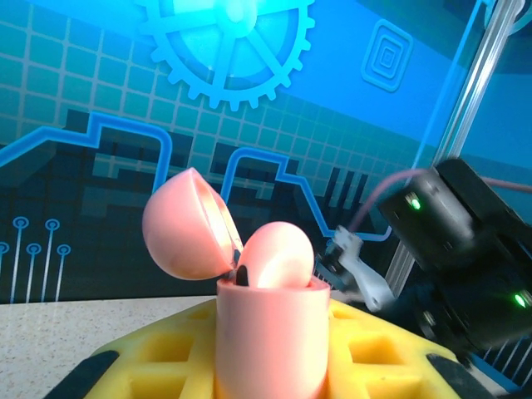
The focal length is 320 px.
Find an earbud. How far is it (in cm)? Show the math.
Pixel: (276, 259)
Endpoints: (240, 255), (313, 255)
Size in pixels = 313 - 240 = 73 px
Real size: about 1.5 cm
Distance from the camera = focal length * real size / size in pixels = 320 * 1.5 / 73 = 6.6 cm
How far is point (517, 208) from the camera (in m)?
0.673
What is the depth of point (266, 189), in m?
0.616
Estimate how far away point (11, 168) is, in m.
0.418
